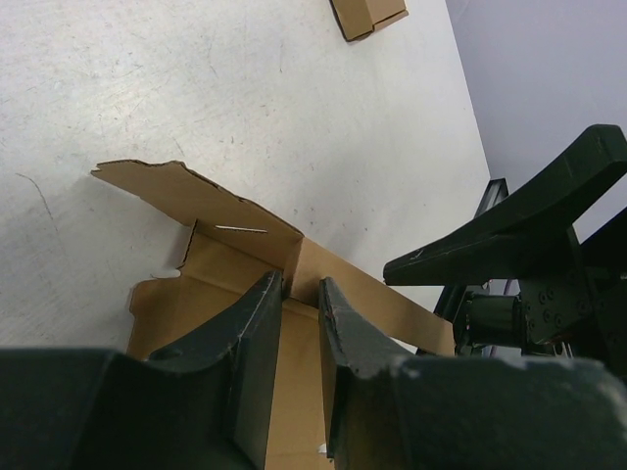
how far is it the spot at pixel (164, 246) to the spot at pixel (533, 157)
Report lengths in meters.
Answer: 0.633 m
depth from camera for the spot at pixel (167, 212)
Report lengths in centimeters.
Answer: Maybe 18.5 cm.
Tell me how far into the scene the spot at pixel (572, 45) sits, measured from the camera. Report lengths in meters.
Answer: I'd say 0.519 m.
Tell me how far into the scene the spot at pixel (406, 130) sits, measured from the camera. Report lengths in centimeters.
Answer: It's about 39.9 cm away.
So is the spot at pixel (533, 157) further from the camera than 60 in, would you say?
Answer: Nope
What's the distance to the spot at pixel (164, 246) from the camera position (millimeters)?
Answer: Roughly 186 mm from the viewpoint.
